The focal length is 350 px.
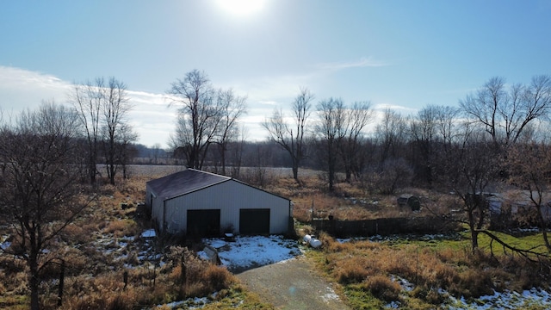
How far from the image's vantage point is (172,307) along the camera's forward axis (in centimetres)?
1012

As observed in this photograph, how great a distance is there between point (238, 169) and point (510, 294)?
4029 centimetres

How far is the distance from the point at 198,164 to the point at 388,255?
116ft

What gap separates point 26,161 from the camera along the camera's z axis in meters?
9.95

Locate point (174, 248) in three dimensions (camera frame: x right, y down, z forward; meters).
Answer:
(-3.83, 3.54, 13.44)

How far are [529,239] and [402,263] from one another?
39.4ft

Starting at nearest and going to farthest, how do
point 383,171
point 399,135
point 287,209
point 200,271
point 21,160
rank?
point 21,160, point 200,271, point 287,209, point 383,171, point 399,135

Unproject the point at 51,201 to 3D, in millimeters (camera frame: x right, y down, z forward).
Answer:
(-5928, 1218, 9375)

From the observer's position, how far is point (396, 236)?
21297 millimetres

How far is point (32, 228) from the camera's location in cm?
927

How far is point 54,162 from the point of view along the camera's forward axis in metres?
11.3

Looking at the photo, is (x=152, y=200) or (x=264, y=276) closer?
(x=264, y=276)

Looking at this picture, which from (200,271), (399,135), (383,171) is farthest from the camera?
(399,135)

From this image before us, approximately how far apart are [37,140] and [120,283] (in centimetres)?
707

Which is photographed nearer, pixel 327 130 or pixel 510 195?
pixel 510 195

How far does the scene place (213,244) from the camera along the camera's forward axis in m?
17.3

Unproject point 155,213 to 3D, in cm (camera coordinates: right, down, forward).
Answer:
(-731, 354, 2158)

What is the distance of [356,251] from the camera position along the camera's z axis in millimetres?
16641

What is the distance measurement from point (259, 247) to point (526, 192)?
17.2 m

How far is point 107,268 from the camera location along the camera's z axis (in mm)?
13578

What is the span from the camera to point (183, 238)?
1759cm

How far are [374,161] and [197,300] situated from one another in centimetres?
5214
